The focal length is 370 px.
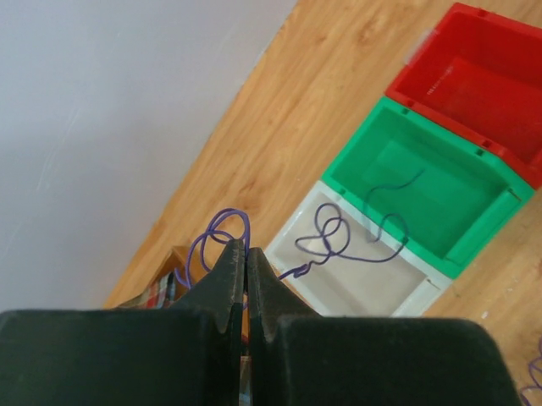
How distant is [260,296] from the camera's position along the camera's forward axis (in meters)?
0.091

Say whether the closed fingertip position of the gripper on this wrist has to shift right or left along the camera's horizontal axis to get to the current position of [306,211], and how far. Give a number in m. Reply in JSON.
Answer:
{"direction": "right", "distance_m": 0.053}

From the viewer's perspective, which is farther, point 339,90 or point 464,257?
point 339,90

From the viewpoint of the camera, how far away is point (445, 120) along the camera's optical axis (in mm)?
392

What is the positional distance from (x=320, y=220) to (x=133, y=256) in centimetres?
41.1

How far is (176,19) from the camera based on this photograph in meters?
0.497

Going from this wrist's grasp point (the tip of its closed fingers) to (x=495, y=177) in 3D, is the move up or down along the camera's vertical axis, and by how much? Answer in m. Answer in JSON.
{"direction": "up", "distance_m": 0.046}

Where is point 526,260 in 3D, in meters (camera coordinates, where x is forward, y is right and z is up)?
(0.401, 0.270, -0.062)

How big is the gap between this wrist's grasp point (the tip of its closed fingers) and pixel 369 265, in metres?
0.365

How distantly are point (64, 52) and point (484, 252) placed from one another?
21.46 inches

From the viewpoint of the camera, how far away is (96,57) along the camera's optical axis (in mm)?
457

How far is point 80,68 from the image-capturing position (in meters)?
0.449

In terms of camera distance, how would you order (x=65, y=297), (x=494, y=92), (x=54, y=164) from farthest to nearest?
(x=65, y=297) > (x=54, y=164) > (x=494, y=92)

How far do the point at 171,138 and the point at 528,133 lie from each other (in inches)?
19.42

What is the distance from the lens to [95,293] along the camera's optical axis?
2.313 ft

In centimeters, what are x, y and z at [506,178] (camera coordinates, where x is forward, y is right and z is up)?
(37.1, 23.0, 2.4)

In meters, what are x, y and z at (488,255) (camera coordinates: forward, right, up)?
(0.420, 0.241, -0.058)

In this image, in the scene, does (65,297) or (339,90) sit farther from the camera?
(65,297)

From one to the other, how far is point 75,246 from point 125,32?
0.362m

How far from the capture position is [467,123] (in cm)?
45.2

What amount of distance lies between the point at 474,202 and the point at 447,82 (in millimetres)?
156

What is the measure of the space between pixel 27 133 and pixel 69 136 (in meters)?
0.052

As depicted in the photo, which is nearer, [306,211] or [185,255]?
[306,211]

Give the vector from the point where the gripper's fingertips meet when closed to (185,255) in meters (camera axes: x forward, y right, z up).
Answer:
(0.448, -0.133, -0.068)

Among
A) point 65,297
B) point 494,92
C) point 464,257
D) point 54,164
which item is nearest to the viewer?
point 464,257

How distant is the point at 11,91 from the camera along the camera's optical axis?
1.352 feet

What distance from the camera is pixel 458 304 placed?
1.396 feet
